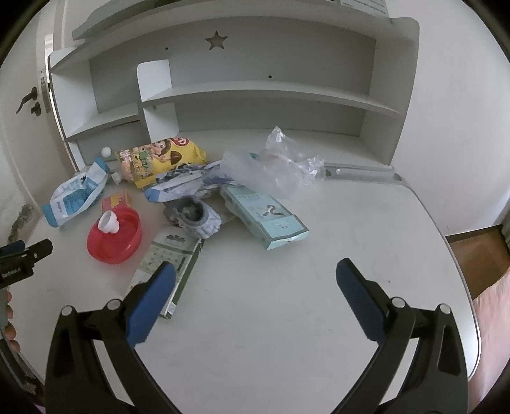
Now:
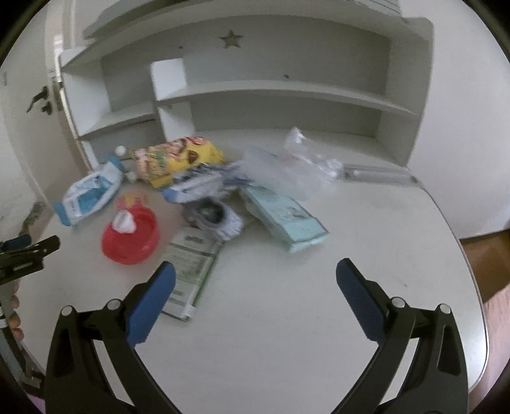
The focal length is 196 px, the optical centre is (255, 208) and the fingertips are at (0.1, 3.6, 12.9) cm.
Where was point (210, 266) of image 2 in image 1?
[191, 263]
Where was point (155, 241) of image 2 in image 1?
[138, 240]
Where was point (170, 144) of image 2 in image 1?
[154, 145]
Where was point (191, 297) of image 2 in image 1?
[173, 294]
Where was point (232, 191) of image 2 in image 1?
[213, 190]
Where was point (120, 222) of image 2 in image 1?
[105, 223]
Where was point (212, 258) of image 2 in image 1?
[193, 255]
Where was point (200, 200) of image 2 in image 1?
[181, 199]
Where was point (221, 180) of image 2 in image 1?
[201, 179]
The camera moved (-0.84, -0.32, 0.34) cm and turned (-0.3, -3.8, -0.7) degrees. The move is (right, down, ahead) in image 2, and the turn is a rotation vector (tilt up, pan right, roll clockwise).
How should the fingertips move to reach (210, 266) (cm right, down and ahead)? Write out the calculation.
Same point in image 1: (191, 263)
Lens distortion: small
Without the rotation = (191, 263) rotated by (0.3, 3.8, 0.7) degrees = (205, 260)
Parallax in y = 260 - 266 = -6 px, too small to triangulate
Estimated depth ≈ 19.2 cm
Right of the camera ≈ -4.6 cm
Down from the camera ≈ 5.9 cm
Offset = (right, down, depth) - fingertips = (-4.6, 5.9, 19.2) - (0.1, 3.6, 12.9) = (-4.7, 2.3, 6.3) cm
Would the fingertips close on that exact spot? no
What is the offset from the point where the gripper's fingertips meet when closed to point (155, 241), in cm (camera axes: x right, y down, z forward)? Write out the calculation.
Same point in image 1: (138, 240)
Lens distortion: too large to triangulate
Estimated depth ≈ 21.5 cm
Right of the camera ≈ -12.3 cm
Down from the camera ≈ 4.0 cm
Offset = (right, down, depth) - fingertips = (-12.3, 4.0, 21.5) - (0.1, 3.6, 12.9) = (-12.4, 0.4, 8.6) cm
Would the fingertips close on that exact spot? no
